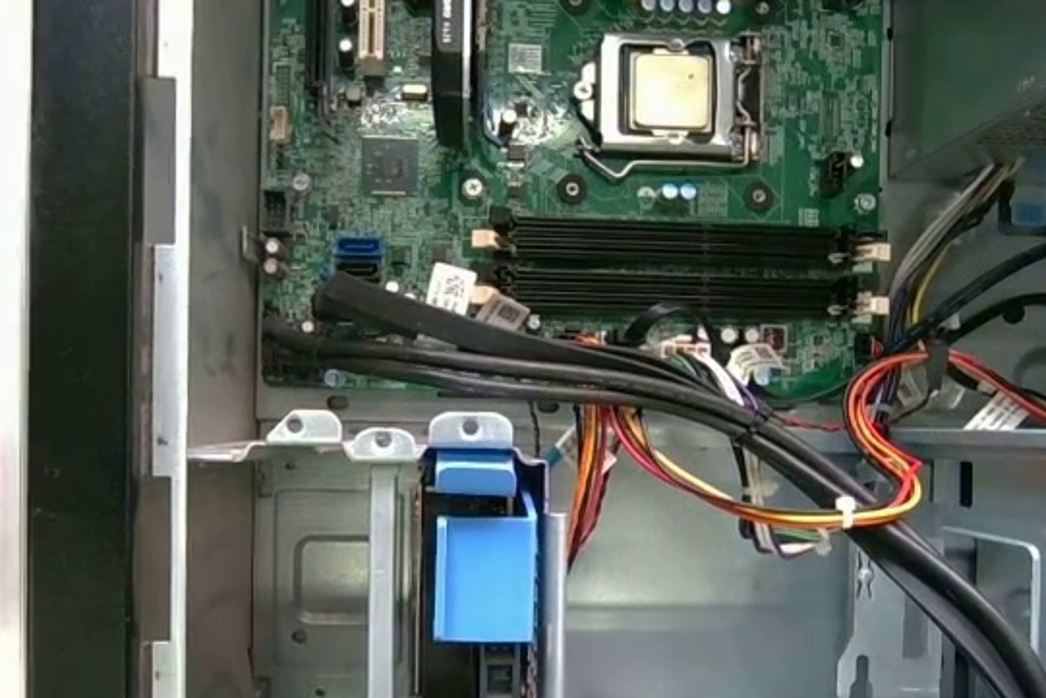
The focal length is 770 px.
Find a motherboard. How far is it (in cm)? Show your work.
Pixel: (526, 149)
Edges: (263, 180), (878, 180)
Apparent size = 878 - 263 = 615 px
True size ≈ 24.3 cm
Depth = focal length * true size / apparent size = 770 * 24.3 / 615 = 30.4 cm
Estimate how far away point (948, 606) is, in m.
0.214
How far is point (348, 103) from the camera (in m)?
0.292
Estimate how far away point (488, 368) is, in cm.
22.8
